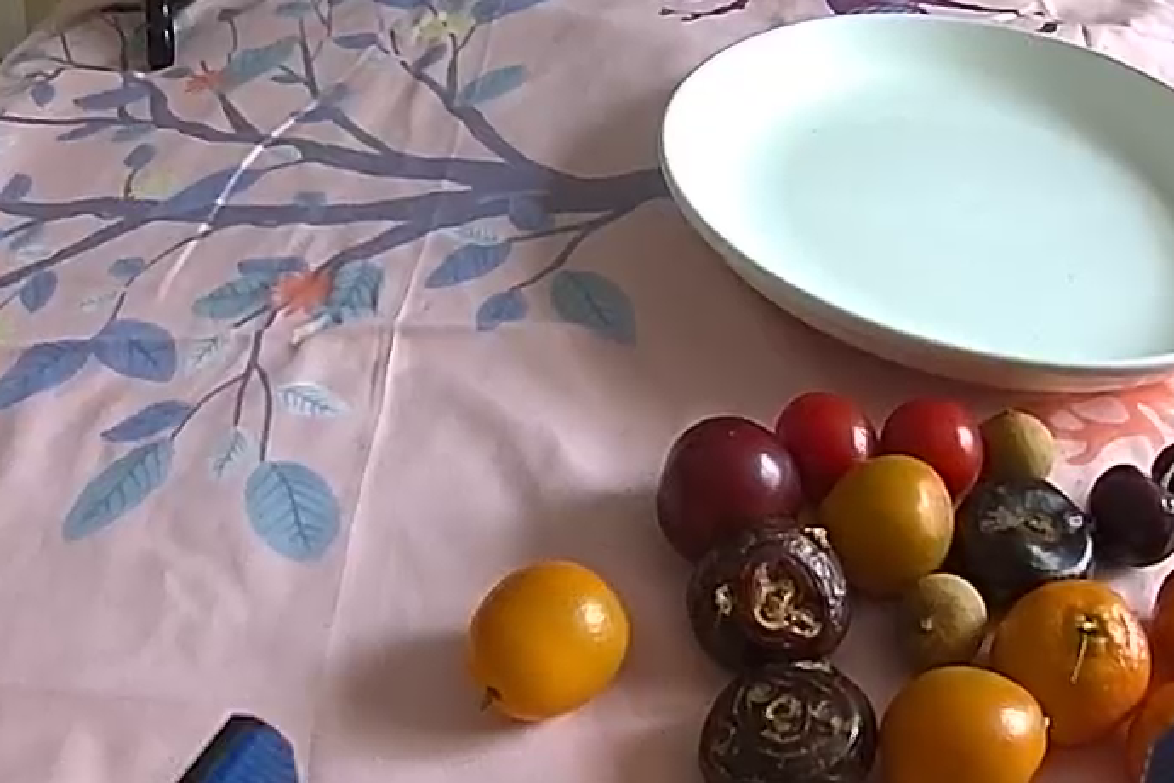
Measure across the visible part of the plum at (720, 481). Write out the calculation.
True span ≈ 3.8 cm
Opposite edges: (658, 508), (789, 452)
Apparent span = √((789 - 658)² + (508 - 452)²) = 142 px
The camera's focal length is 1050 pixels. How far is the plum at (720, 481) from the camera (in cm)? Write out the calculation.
Depth = focal length · true span / apparent span = 1050 · 3.8 / 142 = 28.1 cm
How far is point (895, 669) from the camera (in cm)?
26.4
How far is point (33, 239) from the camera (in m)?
0.400
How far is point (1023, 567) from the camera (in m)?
0.265
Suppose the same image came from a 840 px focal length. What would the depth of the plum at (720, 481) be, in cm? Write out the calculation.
Depth = focal length · true span / apparent span = 840 · 3.8 / 142 = 22.5 cm
